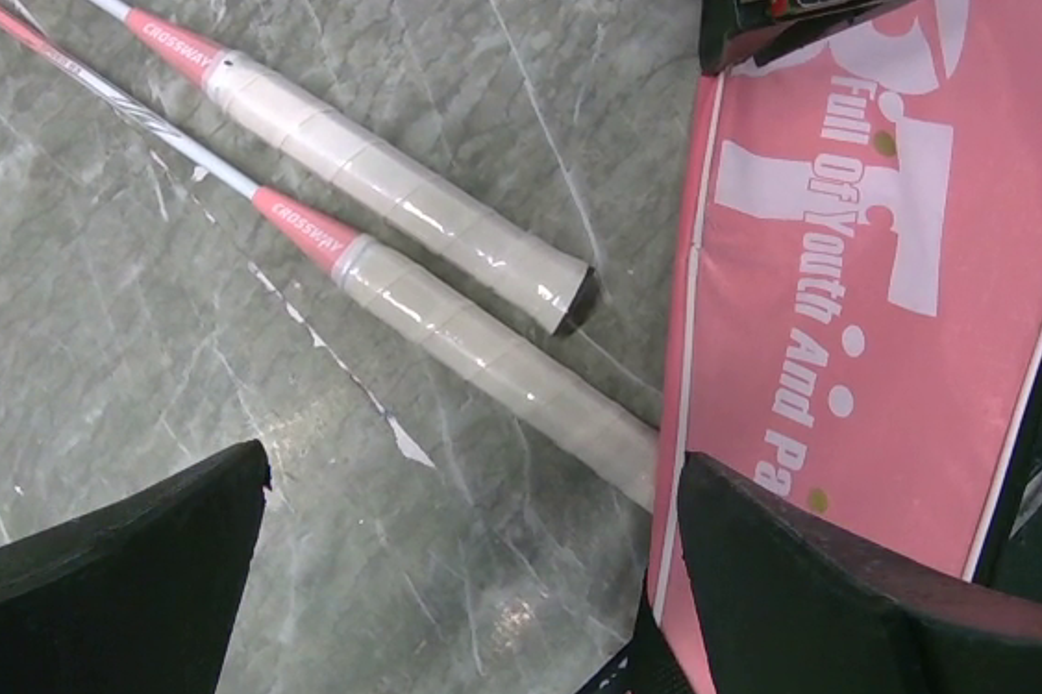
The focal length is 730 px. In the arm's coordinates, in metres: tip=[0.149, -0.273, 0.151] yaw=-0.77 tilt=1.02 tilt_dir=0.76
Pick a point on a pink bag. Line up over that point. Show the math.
Pink bag: pixel (1020, 208)
Spot straight below the gripper: (459, 471)
Gap right in the picture ~ 0.225 m
Gap up in the picture ~ 0.108 m
Picture right, in the arm's axes = (cos(yaw), sin(yaw)) = (cos(-0.77), sin(-0.77)) = (0.718, -0.696)
Picture up, in the arm's axes = (-sin(yaw), cos(yaw)) = (0.696, 0.718)
Move = gap right * picture right + gap up * picture up = 0.225 * (0.718, -0.696) + 0.108 * (0.696, 0.718) = (0.237, -0.079) m
Goal = tip + move = (0.149, -0.273) + (0.237, -0.079) = (0.386, -0.352) m
Distance to move = sqrt(0.237**2 + (-0.079)**2) = 0.250 m
Already lined up (within 0.02 m)? 0.250 >= 0.02, so no
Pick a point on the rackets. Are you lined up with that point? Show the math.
Rackets: pixel (395, 210)
Spot straight below the gripper: (459, 471)
Gap right in the picture ~ -0.027 m
Gap up in the picture ~ 0.097 m
Picture right, in the arm's axes = (cos(yaw), sin(yaw)) = (cos(-0.77), sin(-0.77)) = (0.718, -0.696)
Picture up, in the arm's axes = (-sin(yaw), cos(yaw)) = (0.696, 0.718)
Move = gap right * picture right + gap up * picture up = -0.027 * (0.718, -0.696) + 0.097 * (0.696, 0.718) = (0.048, 0.088) m
Goal = tip + move = (0.149, -0.273) + (0.048, 0.088) = (0.197, -0.185) m
Distance to move = sqrt(0.048**2 + 0.088**2) = 0.100 m
Lined up (within 0.02 m)? 0.100 >= 0.02, so no
